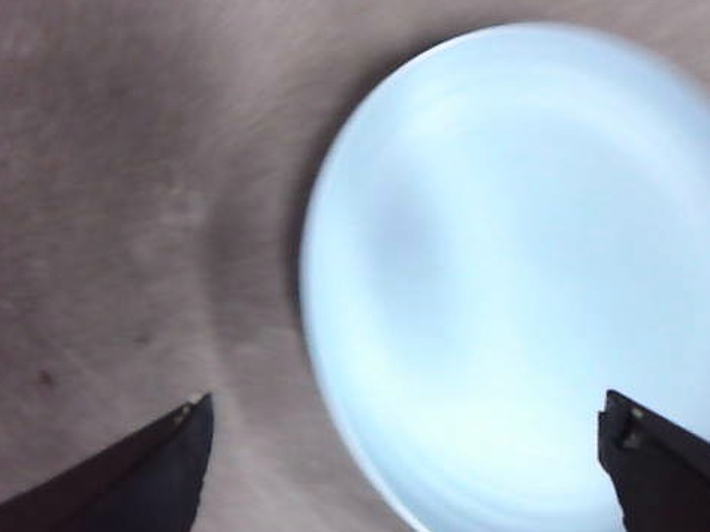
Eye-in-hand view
<question>How far into the scene is the plate at pixel (555, 301), counting from the camera (millimeters)?</question>
<answer>266 mm</answer>
<question>What's the camera depth reading for the spot at pixel (180, 226) (millimeters)?</question>
<answer>241 mm</answer>
<question>How far does the spot at pixel (88, 15) lie from the point of view of this shot (millimeters)?</question>
<answer>249 mm</answer>
